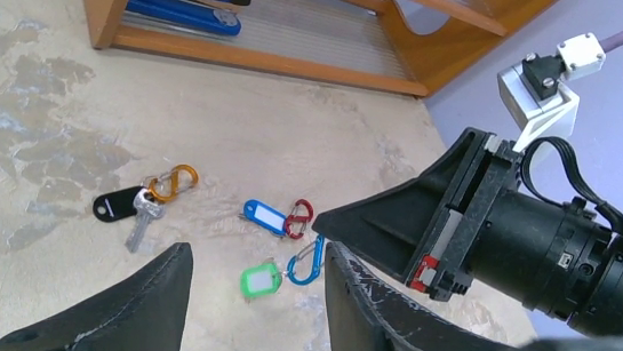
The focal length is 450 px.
Moving your eyes downward from the top of the picture, which do you hit first: the black-tagged key at pixel (x=120, y=205) or the green key at pixel (x=260, y=279)?
Options: the black-tagged key | the green key
the black-tagged key
Which direction, left or right as seen in the image, should the black-tagged key at pixel (x=120, y=205) be nudged to get it closer to the blue tag at pixel (x=265, y=216)?
Options: left | right
right
A pointer held at the black-tagged key at pixel (x=120, y=205) should indicate the blue tag at pixel (x=265, y=216). Which way in the image does it aim horizontally, right or left?
Options: right | left
right
